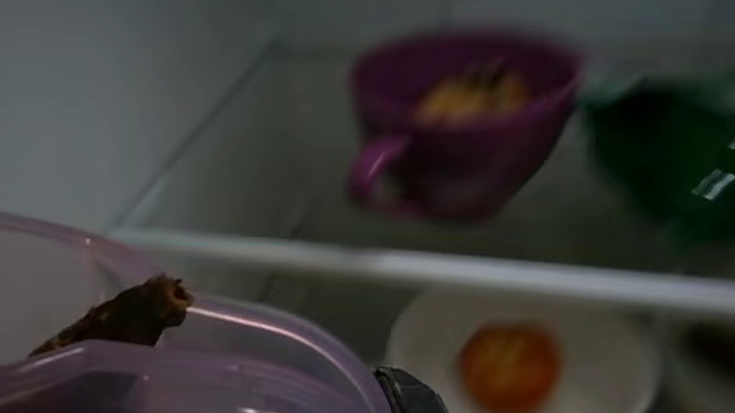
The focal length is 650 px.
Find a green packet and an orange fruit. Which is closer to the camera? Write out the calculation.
Green packet: pixel (705, 144), depth ≈ 25.5 cm
Orange fruit: pixel (513, 367), depth ≈ 38.9 cm
Depths: 25.5 < 38.9
Answer: green packet
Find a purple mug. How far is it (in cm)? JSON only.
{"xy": [465, 120], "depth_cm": 25.4}
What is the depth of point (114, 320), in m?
0.084
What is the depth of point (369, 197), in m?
0.267
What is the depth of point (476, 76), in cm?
30.3
